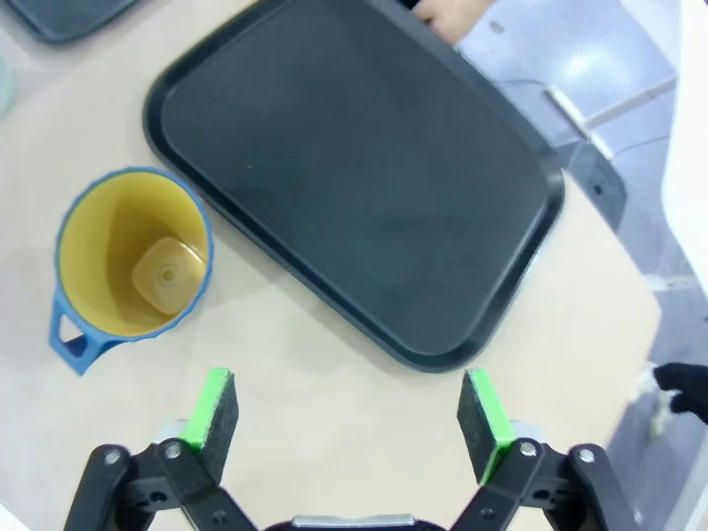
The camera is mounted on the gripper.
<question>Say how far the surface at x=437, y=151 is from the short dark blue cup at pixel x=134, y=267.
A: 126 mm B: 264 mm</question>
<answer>B</answer>
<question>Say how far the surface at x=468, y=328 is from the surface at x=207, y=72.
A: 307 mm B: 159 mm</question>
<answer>A</answer>
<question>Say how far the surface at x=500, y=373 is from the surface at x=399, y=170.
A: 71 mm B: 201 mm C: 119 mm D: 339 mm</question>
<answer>B</answer>
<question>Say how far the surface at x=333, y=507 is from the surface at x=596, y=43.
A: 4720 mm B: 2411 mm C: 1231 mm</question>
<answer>B</answer>
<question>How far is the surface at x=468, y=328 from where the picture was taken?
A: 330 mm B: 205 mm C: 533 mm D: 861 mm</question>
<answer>A</answer>
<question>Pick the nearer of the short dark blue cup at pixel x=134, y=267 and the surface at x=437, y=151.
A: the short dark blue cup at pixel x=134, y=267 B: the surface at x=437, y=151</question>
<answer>A</answer>
